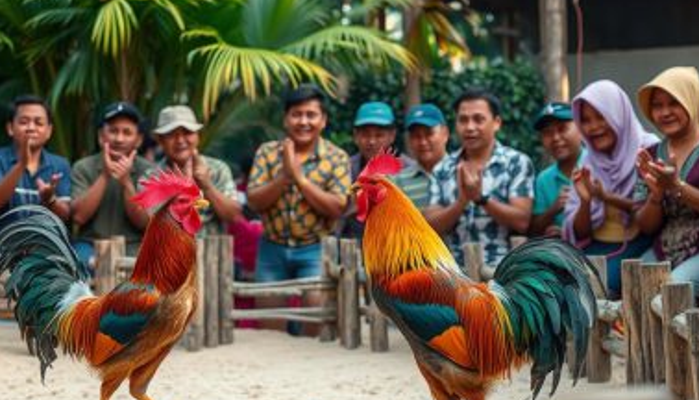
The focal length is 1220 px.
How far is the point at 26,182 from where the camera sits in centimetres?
870

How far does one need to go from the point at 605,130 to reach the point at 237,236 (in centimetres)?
402

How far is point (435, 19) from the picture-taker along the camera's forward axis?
12741 millimetres

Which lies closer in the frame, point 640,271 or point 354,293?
point 640,271

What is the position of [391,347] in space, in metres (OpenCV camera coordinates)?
(0.32, 1.12, 9.32)

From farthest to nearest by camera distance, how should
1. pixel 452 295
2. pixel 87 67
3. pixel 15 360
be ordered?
pixel 87 67
pixel 15 360
pixel 452 295

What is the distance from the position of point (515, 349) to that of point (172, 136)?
4364 millimetres

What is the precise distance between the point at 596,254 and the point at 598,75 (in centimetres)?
897

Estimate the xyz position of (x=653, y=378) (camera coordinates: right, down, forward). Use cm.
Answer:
(145, 85, 589)

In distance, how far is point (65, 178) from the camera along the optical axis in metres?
9.01

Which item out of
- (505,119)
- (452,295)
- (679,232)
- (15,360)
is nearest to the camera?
(452,295)

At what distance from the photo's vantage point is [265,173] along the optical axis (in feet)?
30.9

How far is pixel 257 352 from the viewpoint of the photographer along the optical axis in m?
8.96

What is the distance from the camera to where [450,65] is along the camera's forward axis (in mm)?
15215

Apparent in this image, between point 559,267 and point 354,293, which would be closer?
point 559,267

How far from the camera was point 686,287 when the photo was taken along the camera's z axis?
509cm

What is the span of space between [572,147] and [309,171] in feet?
6.57

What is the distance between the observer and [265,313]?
951 centimetres

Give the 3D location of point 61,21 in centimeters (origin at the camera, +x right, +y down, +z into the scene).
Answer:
(-257, -159, 1089)

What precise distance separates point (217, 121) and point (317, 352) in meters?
3.39

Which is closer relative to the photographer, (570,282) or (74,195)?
(570,282)

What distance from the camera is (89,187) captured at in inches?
353

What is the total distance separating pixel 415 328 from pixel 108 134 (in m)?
4.20
